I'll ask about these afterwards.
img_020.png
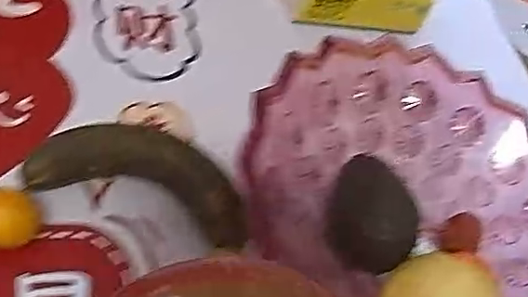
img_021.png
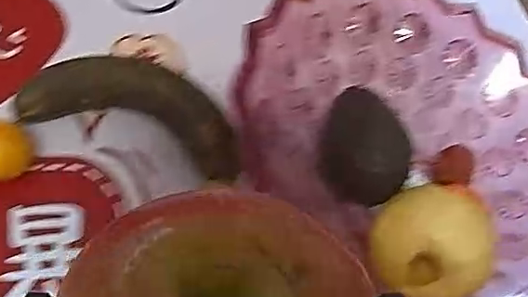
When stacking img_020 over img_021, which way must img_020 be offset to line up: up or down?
Up.
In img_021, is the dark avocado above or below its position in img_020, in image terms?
Above.
